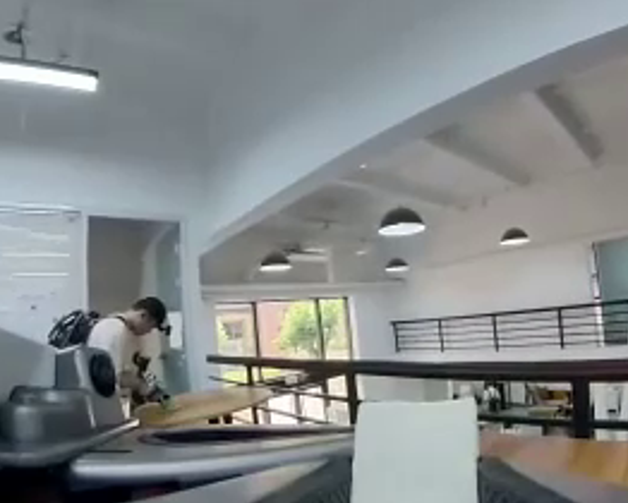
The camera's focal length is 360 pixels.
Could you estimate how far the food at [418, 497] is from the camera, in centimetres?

approx. 8.1 centimetres

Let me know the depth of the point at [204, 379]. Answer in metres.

approx. 3.411 metres

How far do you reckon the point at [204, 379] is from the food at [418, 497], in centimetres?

approx. 368.2 centimetres

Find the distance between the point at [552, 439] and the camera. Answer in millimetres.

approx. 892 millimetres

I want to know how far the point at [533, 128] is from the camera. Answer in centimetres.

approx. 391.3 centimetres

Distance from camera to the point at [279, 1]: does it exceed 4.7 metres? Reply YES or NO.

NO

